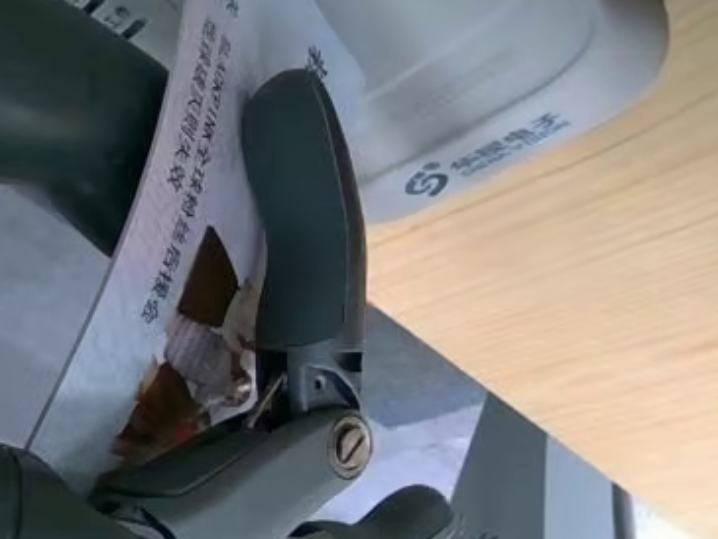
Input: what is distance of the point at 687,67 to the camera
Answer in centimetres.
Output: 19.0 cm.
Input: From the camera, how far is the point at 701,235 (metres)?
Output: 0.234 m.
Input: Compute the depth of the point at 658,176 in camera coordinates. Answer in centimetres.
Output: 21.8 cm.
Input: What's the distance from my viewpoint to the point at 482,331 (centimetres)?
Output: 27.8 cm.
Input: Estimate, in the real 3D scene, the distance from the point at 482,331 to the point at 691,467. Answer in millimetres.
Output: 132 mm.
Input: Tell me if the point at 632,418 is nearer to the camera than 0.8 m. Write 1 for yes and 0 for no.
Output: 1
